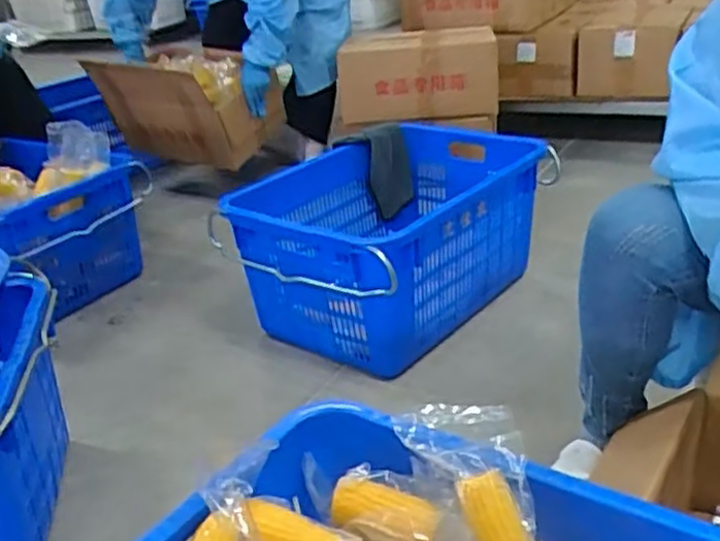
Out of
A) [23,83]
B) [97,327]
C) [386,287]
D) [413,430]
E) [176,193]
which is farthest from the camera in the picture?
[176,193]

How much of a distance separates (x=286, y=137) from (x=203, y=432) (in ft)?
3.800

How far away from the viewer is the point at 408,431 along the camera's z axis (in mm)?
772

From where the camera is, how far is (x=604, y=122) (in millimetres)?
2374

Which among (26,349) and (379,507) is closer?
(379,507)

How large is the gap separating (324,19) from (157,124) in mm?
547

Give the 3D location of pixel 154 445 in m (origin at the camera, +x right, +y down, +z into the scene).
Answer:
(-0.363, 0.309, 1.332)

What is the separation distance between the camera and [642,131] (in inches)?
91.16

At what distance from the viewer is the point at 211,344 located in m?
1.547

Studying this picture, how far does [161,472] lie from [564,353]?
0.760 meters

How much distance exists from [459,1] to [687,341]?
1.593m

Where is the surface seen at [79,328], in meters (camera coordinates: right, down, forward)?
(-0.583, 0.121, 1.572)

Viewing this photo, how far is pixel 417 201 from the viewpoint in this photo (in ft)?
6.052

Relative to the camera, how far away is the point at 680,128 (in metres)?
0.860

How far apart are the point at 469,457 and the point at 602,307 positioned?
0.336 m

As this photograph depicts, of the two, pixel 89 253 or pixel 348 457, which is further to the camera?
pixel 89 253

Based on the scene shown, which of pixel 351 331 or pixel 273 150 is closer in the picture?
pixel 351 331

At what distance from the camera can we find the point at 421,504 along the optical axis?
0.728 m

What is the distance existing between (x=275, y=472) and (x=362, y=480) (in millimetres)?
120

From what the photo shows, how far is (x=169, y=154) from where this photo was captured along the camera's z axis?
2144mm

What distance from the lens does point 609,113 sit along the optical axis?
7.730 ft

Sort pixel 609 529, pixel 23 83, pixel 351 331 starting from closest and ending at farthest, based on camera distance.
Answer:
pixel 609 529
pixel 351 331
pixel 23 83

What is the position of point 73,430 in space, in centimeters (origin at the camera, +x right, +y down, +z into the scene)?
(-50.1, 27.9, 132.2)
